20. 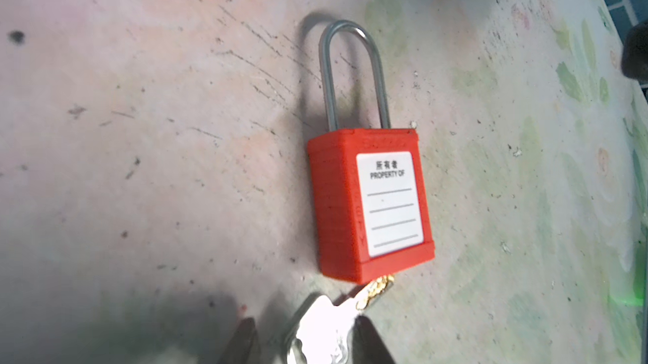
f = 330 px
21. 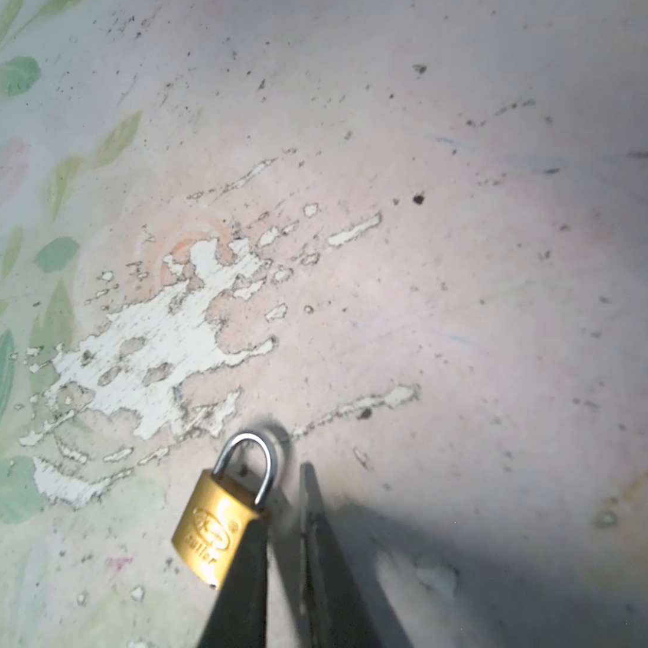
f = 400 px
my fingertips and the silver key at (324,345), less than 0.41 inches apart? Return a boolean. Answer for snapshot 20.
false
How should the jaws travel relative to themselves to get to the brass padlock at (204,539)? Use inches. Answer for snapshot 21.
left by 0.7 inches, down by 0.2 inches and forward by 0.2 inches
